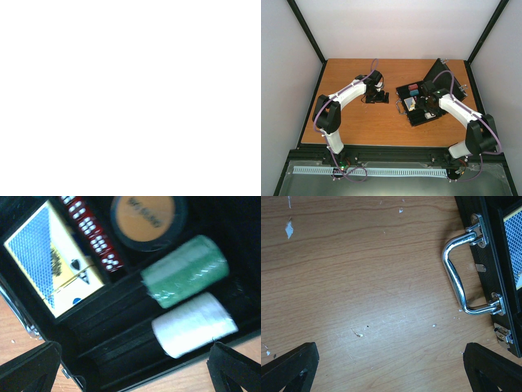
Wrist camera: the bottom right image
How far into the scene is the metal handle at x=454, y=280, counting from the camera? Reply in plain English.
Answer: The metal handle at x=454, y=280 lies at roughly 185mm from the camera.
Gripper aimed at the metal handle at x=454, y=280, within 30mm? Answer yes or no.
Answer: no
